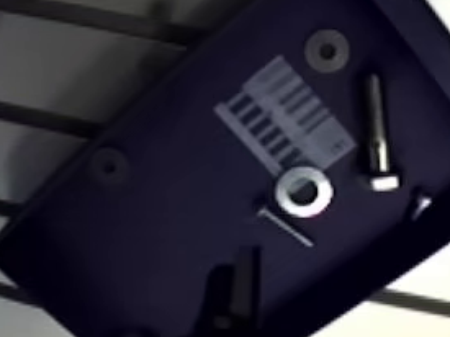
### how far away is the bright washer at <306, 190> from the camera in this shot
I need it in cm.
Roughly 26.9cm from the viewpoint.

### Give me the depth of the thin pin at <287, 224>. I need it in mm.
273mm, roughly.

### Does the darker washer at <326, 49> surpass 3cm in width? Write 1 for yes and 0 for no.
0

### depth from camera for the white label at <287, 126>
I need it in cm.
Estimated at 25.6cm.

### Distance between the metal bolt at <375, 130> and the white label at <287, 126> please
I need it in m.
Close to 0.036m.

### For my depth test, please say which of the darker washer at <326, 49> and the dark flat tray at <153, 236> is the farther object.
That would be the dark flat tray.

